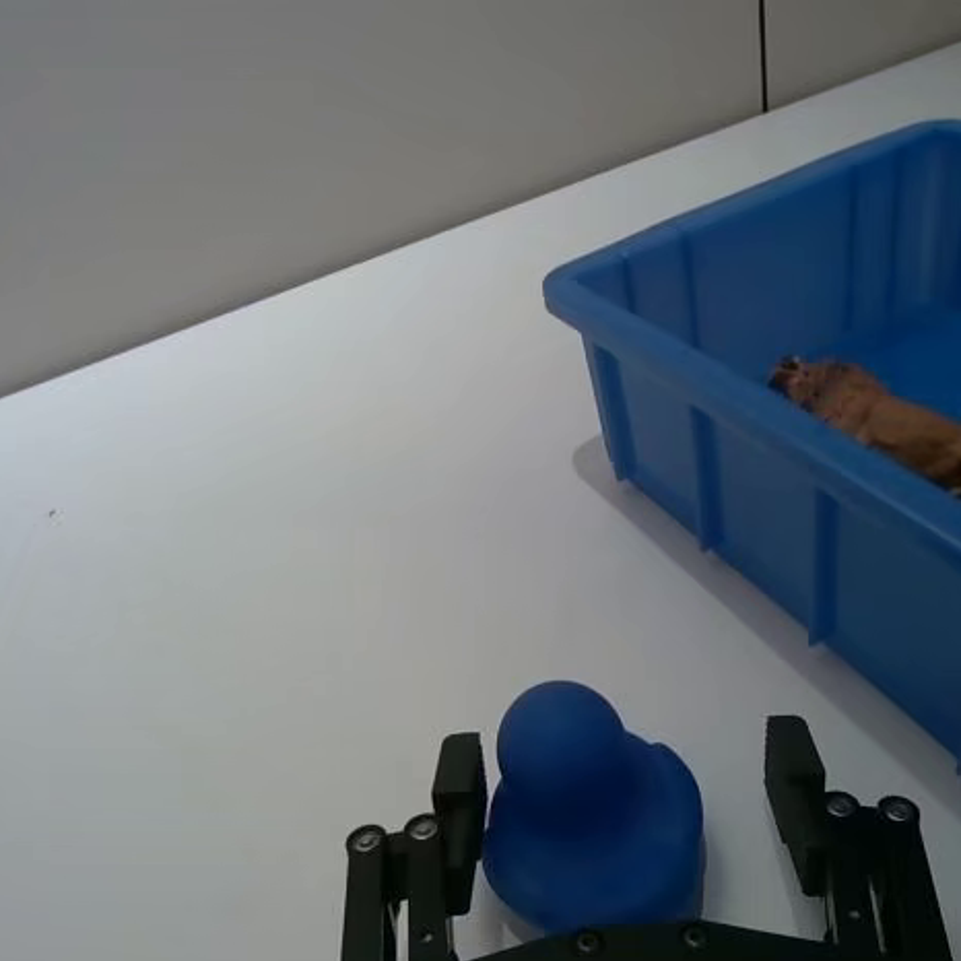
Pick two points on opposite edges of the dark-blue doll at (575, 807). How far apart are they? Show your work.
True size: about 4.2 cm
Edge pixels: (489, 807), (702, 807)
Size in pixels = 702 - 489 = 213 px
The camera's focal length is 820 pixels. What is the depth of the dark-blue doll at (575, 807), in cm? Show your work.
Distance from the camera = focal length * true size / size in pixels = 820 * 4.2 / 213 = 16.2 cm
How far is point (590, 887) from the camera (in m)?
0.150
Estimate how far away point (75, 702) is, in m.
0.225
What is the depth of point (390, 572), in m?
0.250
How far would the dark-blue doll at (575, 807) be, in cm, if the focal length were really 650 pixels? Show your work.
Distance from the camera = focal length * true size / size in pixels = 650 * 4.2 / 213 = 12.8 cm
